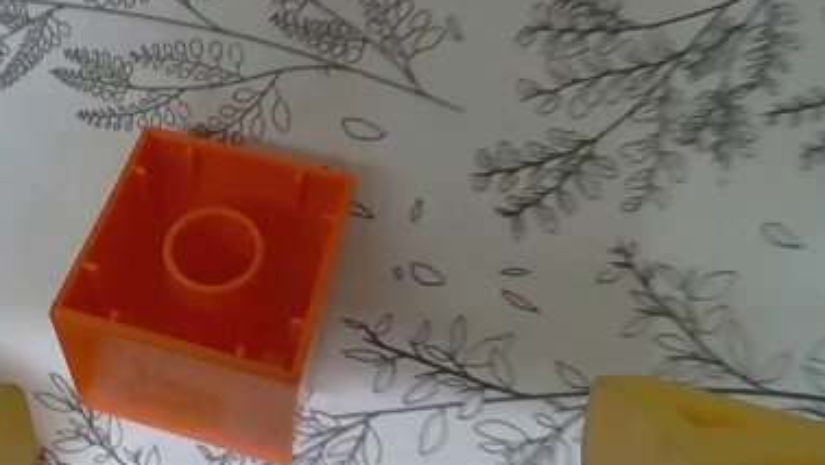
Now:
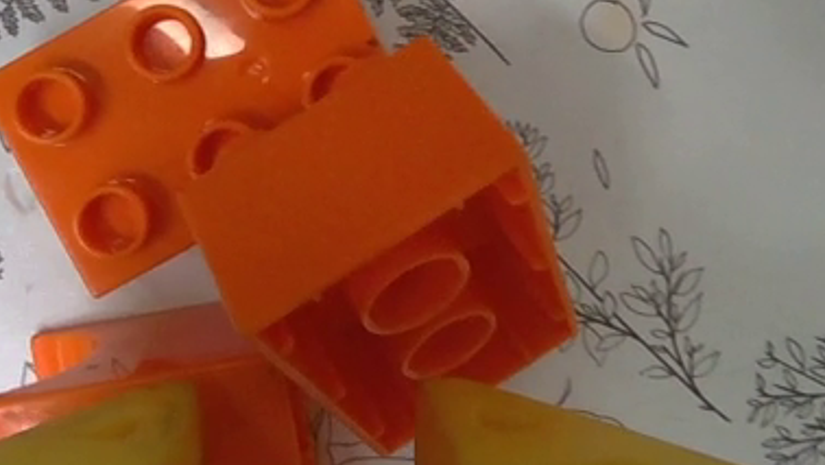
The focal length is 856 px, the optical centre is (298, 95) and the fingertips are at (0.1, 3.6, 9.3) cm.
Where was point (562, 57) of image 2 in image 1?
out of view
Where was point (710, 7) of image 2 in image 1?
out of view
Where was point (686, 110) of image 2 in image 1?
[9, 268]
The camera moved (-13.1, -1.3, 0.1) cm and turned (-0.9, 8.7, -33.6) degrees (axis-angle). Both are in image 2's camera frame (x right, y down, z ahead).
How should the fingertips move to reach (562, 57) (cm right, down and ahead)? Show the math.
In image 1: out of view, so can't triangulate
Depth by eye ≈ 12.7 cm
Right of the camera = (x − centre x) × depth ÷ focal length = (562 − 298) × 12.7 ÷ 856 = 3.9 cm
Down from the camera = (y − centre y) × depth ÷ focal length = (57 − 95) × 12.7 ÷ 856 = -0.6 cm
Offset = (right, down, depth) − fingertips = (3.9, -0.6, 12.7) − (0.1, 3.6, 9.3) = (3.8, -4.2, 3.4) cm
Is that point where the fingertips would close? no
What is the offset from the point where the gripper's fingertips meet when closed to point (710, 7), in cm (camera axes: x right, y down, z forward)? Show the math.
In image 1: out of view, so can't triangulate
Depth by eye ≈ 12.7 cm
Right of the camera = (x − centre x) × depth ÷ focal length = (710 − 298) × 12.7 ÷ 856 = 6.1 cm
Down from the camera = (y − centre y) × depth ÷ focal length = (7 − 95) × 12.7 ÷ 856 = -1.3 cm
Offset = (right, down, depth) − fingertips = (6.1, -1.3, 12.7) − (0.1, 3.6, 9.3) = (6.0, -4.9, 3.4) cm
Is that point where the fingertips would close? no
